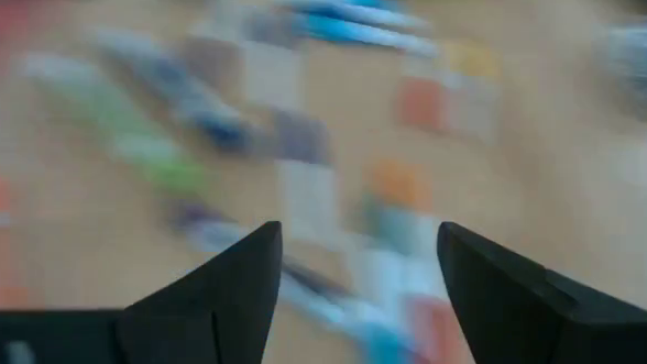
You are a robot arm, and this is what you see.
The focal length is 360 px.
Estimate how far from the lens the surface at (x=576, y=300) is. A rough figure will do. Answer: That's 6 cm.
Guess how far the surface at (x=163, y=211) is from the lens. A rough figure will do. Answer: Around 20 cm.
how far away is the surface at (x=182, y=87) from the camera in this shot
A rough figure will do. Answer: Approximately 24 cm.
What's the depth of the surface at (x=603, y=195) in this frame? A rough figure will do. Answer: Maybe 25 cm.
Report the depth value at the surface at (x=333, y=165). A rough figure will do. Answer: It's about 23 cm away.
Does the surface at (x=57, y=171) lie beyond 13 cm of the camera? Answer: Yes
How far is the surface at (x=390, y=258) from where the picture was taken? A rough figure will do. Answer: Estimated at 20 cm.
